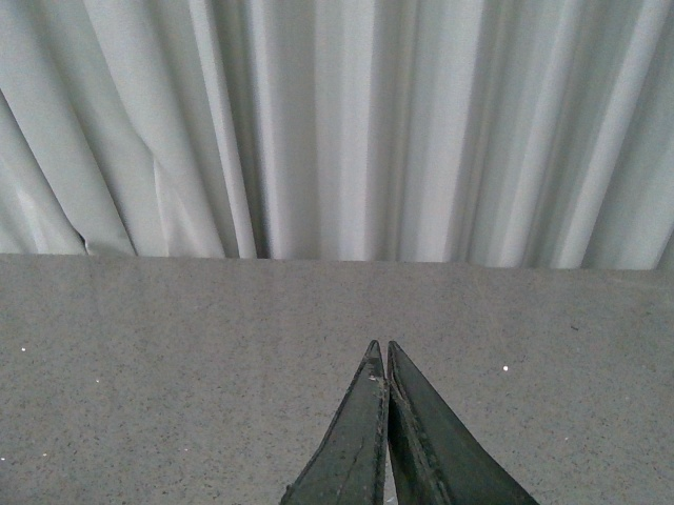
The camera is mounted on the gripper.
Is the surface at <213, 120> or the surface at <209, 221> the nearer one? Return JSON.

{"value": "surface at <213, 120>"}

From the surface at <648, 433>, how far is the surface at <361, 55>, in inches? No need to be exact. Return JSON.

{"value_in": 21}

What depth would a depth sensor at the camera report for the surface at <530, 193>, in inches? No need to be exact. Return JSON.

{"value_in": 25}

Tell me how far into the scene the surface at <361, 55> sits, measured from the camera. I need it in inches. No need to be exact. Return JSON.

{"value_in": 22}

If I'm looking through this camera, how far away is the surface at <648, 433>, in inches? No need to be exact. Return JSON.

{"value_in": 16}

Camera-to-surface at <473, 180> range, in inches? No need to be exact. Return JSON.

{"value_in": 26}

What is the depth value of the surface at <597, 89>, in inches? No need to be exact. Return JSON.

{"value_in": 22}

